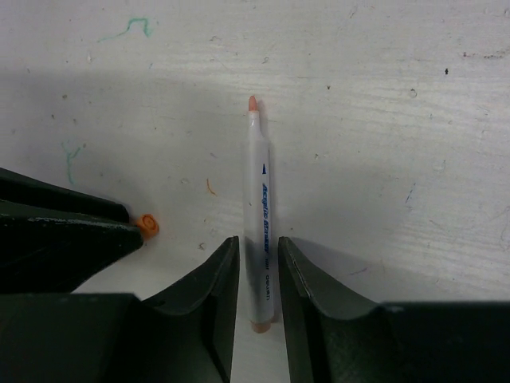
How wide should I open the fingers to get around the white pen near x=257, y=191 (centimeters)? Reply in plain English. Width-wise, the white pen near x=257, y=191 comes in at 1.3cm.
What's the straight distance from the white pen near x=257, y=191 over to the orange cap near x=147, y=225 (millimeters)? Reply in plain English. The real-world distance between the white pen near x=257, y=191 and the orange cap near x=147, y=225 is approximately 68mm.
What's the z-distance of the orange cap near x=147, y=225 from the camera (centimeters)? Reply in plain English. Along the camera's viewing axis, the orange cap near x=147, y=225 is 17.4cm out.
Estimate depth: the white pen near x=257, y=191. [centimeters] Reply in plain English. The white pen near x=257, y=191 is at a depth of 14.9cm.
